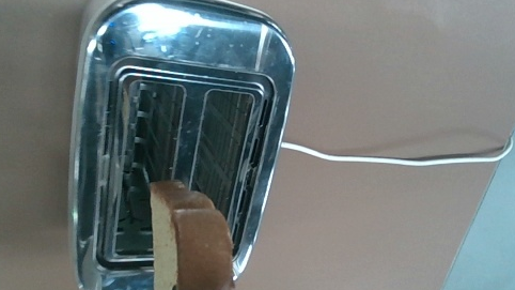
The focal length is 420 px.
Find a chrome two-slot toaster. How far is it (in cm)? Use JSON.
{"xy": [178, 74], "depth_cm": 27.8}
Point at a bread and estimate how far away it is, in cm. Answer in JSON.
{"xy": [189, 248], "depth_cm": 14.3}
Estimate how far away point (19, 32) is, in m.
0.396
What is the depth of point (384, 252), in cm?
69.4
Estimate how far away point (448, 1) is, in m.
0.536
